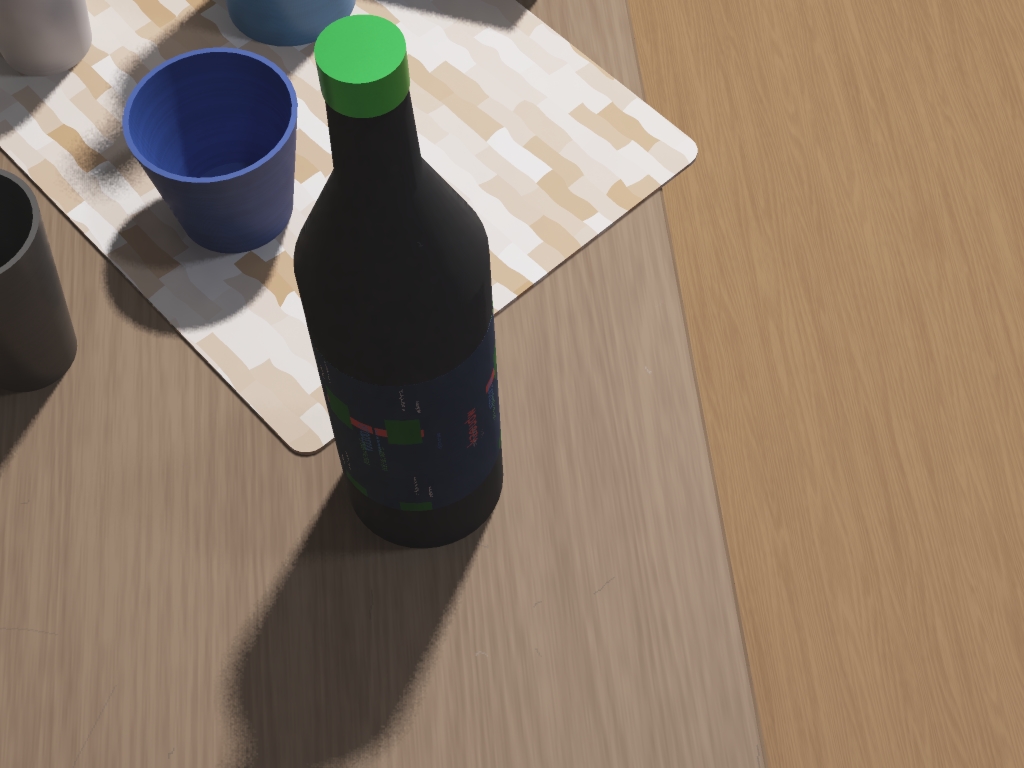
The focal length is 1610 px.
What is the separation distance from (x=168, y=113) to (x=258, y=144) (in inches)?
2.08

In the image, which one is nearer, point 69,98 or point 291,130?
point 291,130

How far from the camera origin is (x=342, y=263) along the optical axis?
0.588m

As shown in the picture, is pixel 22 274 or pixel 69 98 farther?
pixel 69 98

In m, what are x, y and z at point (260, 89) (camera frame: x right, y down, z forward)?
(-0.130, -0.152, 0.831)

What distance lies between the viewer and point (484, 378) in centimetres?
66.7

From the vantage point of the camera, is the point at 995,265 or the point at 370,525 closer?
the point at 370,525

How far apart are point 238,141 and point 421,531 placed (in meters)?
0.254

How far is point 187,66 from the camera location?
822mm

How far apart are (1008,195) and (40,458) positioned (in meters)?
1.277

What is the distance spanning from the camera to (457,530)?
75.4cm

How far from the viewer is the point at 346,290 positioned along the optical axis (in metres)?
0.594

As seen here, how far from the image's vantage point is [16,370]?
2.590 feet

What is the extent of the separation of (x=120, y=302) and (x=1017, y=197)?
1215 millimetres

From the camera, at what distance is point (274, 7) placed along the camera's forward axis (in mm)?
897

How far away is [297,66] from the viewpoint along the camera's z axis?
916 mm

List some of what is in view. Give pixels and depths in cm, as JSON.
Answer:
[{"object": "cup", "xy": [215, 137], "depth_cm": 86.0}]

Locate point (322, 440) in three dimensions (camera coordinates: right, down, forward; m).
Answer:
(-0.093, 0.028, 0.790)
